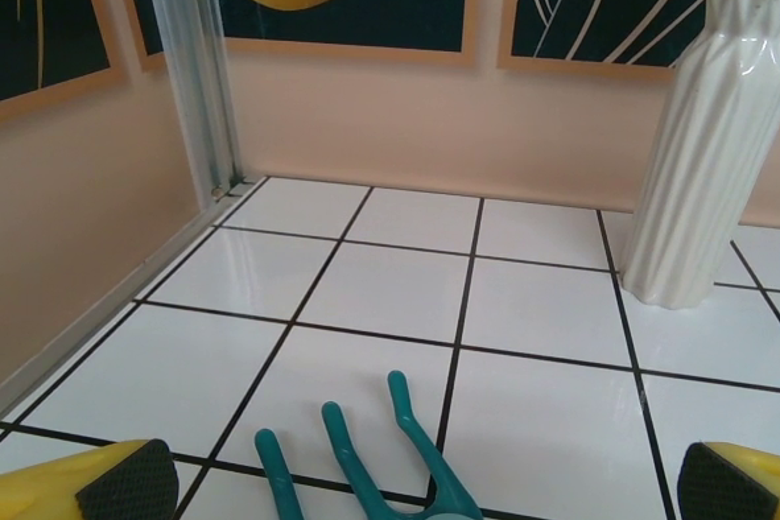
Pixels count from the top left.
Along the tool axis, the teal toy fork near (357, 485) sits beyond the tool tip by 8.8 centimetres.
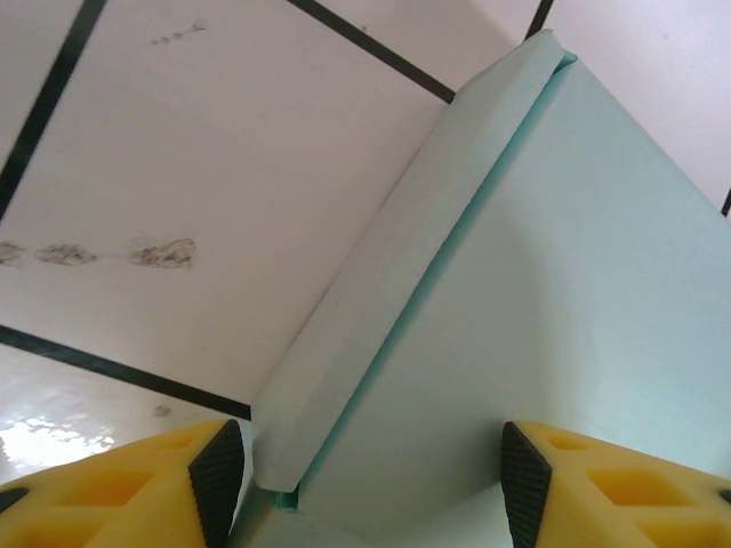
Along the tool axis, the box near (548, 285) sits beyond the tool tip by 1.5 centimetres.
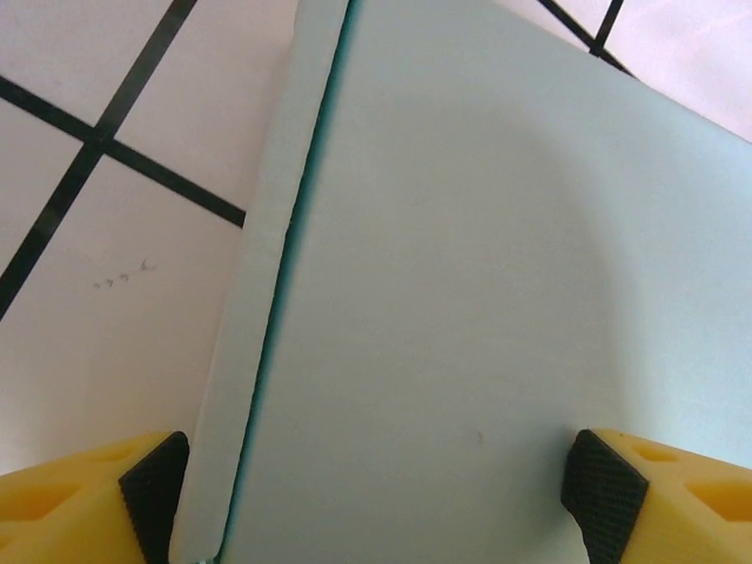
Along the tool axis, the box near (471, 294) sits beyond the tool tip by 0.8 centimetres.
